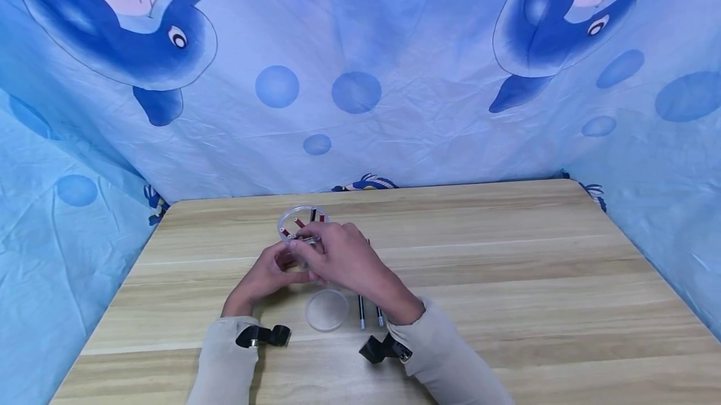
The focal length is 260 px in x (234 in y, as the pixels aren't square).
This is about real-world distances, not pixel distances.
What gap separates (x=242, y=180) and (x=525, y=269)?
63.4 cm

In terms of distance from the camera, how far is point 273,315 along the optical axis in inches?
17.60

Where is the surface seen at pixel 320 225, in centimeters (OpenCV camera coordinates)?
(-5.6, 3.2, 31.9)

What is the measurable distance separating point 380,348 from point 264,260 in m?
0.237

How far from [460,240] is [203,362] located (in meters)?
0.485

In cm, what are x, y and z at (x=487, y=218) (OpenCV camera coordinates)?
(26.6, 4.1, 57.6)

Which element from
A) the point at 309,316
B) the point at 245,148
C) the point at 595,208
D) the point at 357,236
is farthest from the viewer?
the point at 595,208

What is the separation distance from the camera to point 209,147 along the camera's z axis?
1.699ft

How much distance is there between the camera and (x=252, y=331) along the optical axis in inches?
14.88

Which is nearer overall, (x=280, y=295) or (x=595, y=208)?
(x=280, y=295)

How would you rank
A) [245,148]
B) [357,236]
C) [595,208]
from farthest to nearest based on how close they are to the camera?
1. [595,208]
2. [245,148]
3. [357,236]

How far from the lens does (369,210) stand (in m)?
0.617

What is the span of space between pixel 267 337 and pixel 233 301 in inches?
3.11

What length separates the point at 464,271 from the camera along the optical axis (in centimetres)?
50.9

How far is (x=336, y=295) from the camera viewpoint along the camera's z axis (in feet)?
1.527

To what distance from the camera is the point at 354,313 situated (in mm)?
446

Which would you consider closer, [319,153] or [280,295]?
[280,295]

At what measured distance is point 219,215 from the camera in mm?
613

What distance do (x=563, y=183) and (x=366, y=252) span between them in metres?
0.607

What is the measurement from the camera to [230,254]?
532 millimetres

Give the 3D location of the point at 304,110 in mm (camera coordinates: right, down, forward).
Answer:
(-113, -186, 476)

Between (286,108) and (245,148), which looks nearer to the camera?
(286,108)

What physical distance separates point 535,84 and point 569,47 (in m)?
0.068
